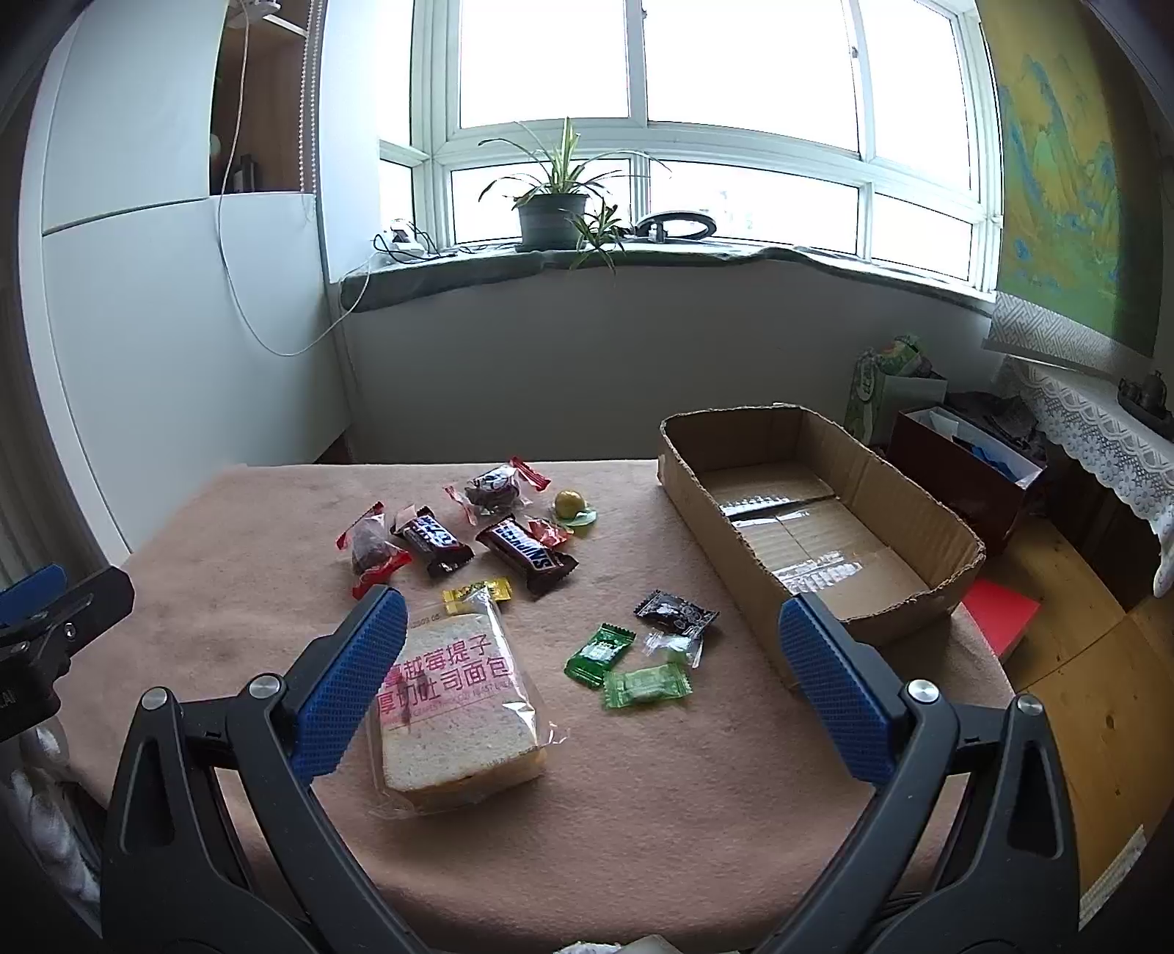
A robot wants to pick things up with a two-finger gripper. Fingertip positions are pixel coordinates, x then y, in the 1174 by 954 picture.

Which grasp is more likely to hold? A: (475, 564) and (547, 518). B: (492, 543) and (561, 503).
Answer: A

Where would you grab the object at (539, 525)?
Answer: [[485, 569], [569, 520]]

